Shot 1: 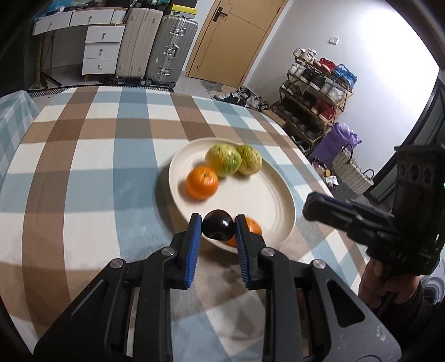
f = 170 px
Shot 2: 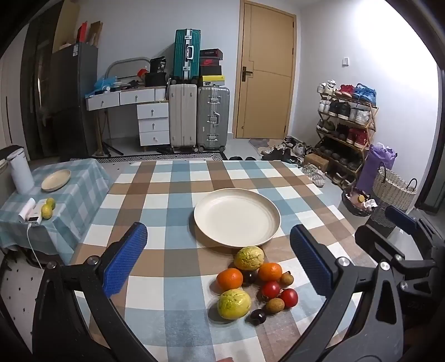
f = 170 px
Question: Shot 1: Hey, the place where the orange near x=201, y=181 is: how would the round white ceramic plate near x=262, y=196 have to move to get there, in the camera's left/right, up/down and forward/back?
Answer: 104mm left / 32mm up / 79mm back

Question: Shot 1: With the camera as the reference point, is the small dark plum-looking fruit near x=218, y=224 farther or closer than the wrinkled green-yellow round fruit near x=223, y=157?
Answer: closer

